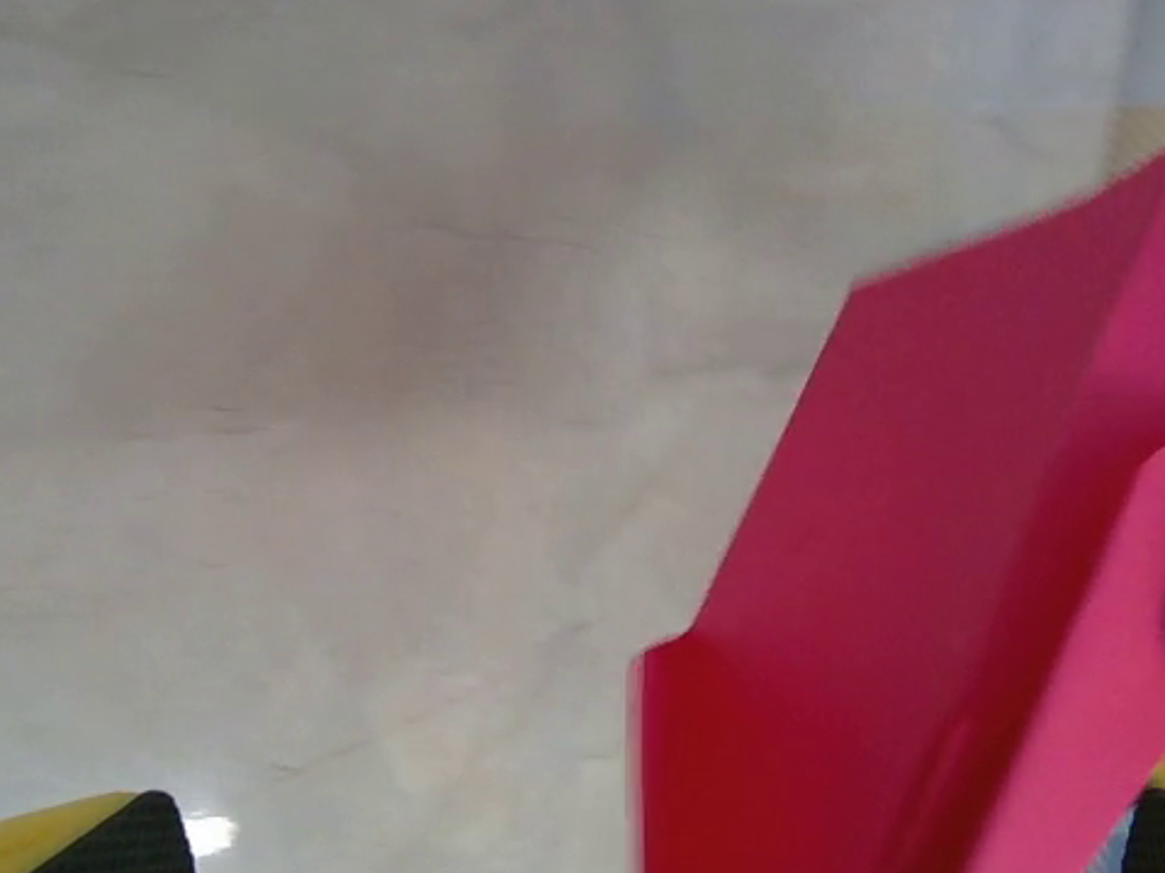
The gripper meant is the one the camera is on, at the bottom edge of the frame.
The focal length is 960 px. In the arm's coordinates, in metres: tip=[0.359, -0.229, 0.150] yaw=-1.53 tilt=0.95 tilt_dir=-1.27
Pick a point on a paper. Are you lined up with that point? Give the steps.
Paper: pixel (920, 694)
Going straight down, the gripper lands at: (58, 575)
Gap right in the picture ≈ 0.055 m
Gap up in the picture ≈ -0.004 m
Picture right, in the arm's axes = (cos(yaw), sin(yaw)) = (cos(-1.53), sin(-1.53)) = (0.041, -0.999)
Picture up, in the arm's axes = (-sin(yaw), cos(yaw)) = (0.999, 0.041)
Move = gap right × picture right + gap up × picture up = 0.055 × (0.041, -0.999) + (-0.004) × (0.999, 0.041) = (-0.002, -0.055) m
Goal = tip + move = (0.359, -0.229) + (-0.002, -0.055) = (0.357, -0.284) m
Length of the move = √((-0.002)² + (-0.055)²) = 0.055 m
Lined up (within 0.02 m)? 0.055 ≥ 0.02, so no
